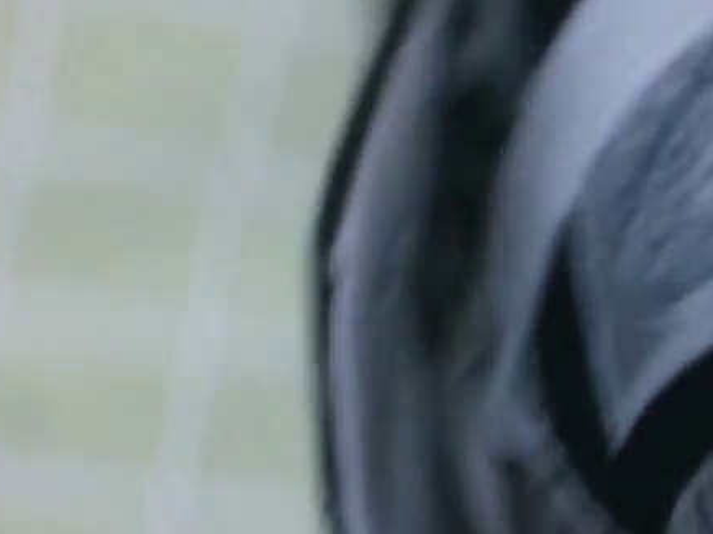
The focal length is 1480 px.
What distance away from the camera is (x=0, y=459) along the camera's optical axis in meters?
0.349

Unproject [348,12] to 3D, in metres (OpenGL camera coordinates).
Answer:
(-0.002, 0.058, -0.342)

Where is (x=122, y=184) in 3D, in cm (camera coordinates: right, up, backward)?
(-5.2, 1.8, -34.7)

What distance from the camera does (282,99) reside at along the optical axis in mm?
343

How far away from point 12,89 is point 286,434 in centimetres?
9.9

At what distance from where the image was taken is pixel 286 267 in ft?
1.124

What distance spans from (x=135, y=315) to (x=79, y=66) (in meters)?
0.057

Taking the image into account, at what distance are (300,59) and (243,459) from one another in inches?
3.61

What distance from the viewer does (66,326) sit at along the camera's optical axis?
1.143ft

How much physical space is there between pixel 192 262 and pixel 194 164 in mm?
22

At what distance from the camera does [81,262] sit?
1.141ft

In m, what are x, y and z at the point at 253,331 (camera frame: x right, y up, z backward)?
(-0.023, -0.015, -0.344)

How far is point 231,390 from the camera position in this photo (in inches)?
13.54

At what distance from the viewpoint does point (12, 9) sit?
1.152 ft

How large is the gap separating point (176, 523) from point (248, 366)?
0.039 metres

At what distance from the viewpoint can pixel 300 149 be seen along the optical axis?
342 mm

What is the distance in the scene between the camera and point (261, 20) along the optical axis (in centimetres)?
34.4
